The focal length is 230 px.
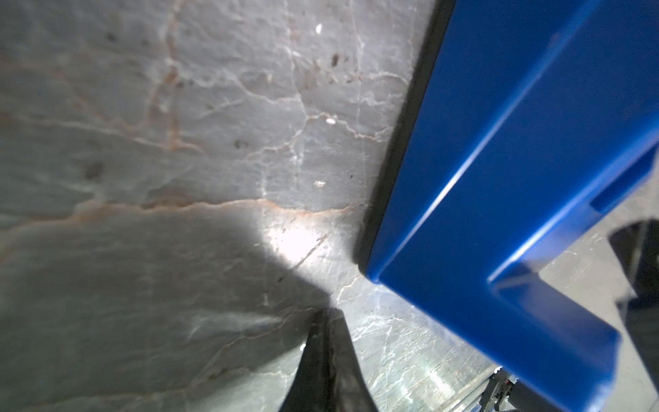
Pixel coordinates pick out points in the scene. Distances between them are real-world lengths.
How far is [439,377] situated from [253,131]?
240 millimetres

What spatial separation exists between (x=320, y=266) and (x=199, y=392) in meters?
0.053

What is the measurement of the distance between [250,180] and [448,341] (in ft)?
0.655

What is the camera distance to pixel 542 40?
6.0 centimetres

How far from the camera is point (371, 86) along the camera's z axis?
74 mm

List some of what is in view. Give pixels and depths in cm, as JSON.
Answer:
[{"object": "blue tape dispenser", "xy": [499, 179], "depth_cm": 6.0}]

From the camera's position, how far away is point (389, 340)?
128mm

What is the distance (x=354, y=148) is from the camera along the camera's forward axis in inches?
3.05

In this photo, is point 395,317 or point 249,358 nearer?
point 249,358

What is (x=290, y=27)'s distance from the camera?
0.057m

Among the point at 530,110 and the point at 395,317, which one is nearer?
the point at 530,110

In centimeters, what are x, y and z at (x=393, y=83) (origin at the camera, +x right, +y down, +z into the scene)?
(2.2, -3.6, 7.8)

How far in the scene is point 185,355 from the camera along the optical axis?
0.068 meters

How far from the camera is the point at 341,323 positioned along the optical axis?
88 millimetres

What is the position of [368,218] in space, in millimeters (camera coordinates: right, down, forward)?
(16, 8, 91)

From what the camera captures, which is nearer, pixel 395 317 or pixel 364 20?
pixel 364 20

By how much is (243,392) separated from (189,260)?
5.6cm

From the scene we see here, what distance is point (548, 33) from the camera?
0.199ft
